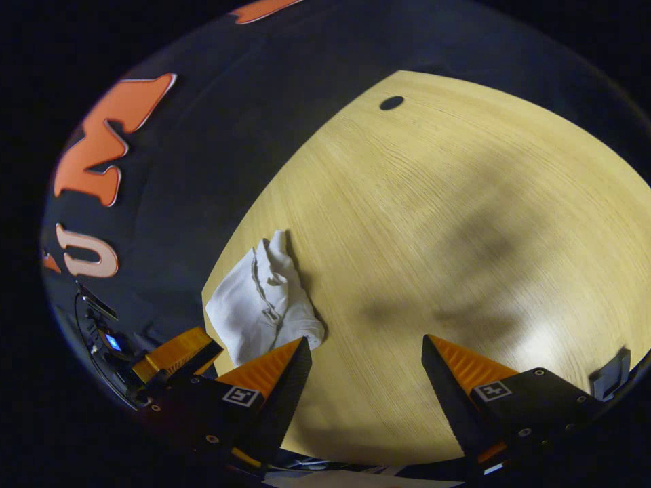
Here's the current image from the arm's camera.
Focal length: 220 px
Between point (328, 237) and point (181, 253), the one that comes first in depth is point (328, 237).
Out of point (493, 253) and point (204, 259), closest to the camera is point (493, 253).
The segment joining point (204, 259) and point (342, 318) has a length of 58.1 centimetres.
